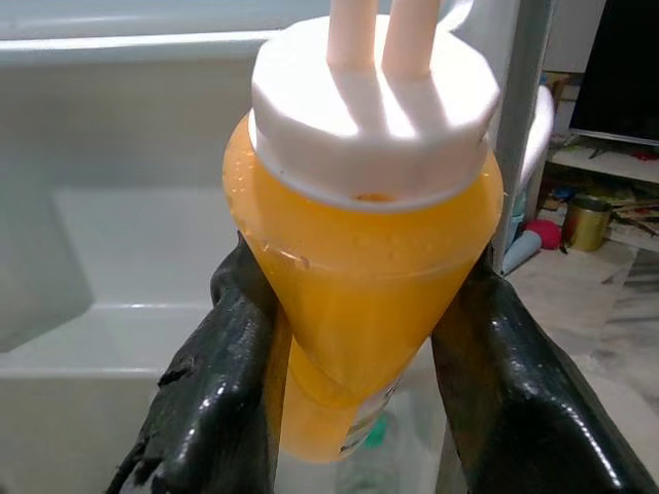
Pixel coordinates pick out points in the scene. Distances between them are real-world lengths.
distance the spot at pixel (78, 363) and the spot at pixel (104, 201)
Roughly 0.112 m.
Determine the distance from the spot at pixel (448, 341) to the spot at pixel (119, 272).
It comes to 0.298 m.
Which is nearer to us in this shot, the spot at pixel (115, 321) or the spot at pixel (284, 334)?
The spot at pixel (284, 334), by the look of it.
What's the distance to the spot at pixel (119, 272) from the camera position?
Depth: 0.316 m.
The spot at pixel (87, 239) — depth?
Roughly 0.304 m.
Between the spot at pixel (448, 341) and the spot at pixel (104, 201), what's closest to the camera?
The spot at pixel (448, 341) is the nearer one.
